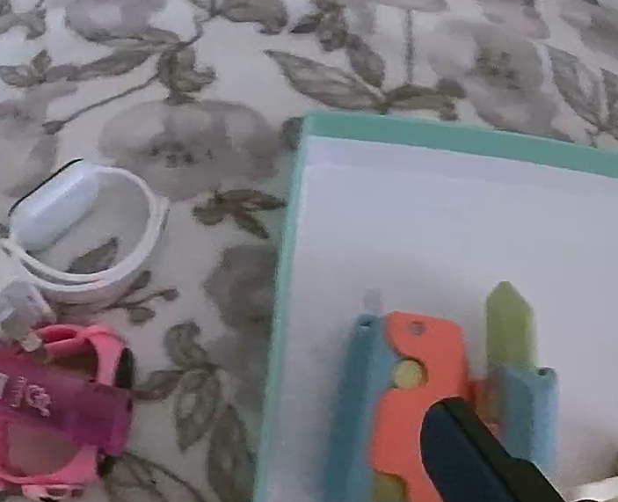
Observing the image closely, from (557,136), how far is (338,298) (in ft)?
0.49

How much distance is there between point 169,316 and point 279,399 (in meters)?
0.05

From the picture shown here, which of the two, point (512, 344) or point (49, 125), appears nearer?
point (512, 344)

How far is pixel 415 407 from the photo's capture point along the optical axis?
6.32 inches

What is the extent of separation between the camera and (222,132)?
9.01 inches

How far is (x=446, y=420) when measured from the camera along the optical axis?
3.95 inches

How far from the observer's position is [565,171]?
0.720 feet

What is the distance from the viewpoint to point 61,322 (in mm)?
184

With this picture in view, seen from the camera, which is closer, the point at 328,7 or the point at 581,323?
the point at 581,323

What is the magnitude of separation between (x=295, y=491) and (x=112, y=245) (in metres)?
0.12

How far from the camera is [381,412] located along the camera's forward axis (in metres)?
0.16

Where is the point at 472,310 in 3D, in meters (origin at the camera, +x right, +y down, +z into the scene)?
(0.063, 0.022, 0.200)

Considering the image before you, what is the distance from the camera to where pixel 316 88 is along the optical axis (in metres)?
0.25

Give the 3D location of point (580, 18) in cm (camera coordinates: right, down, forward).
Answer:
(18.7, -14.7, 30.2)

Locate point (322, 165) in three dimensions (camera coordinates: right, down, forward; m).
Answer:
(0.006, -0.035, 0.220)

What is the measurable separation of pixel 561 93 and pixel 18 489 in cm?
30.8

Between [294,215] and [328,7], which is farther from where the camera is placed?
[328,7]

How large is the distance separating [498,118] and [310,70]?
96 millimetres

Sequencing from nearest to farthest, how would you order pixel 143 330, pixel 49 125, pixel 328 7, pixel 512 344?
pixel 512 344 → pixel 143 330 → pixel 49 125 → pixel 328 7

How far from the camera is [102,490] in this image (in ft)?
0.52

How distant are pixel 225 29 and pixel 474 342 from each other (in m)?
0.19

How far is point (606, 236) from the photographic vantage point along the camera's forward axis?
0.22 m

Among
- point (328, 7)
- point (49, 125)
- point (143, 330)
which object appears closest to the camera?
point (143, 330)
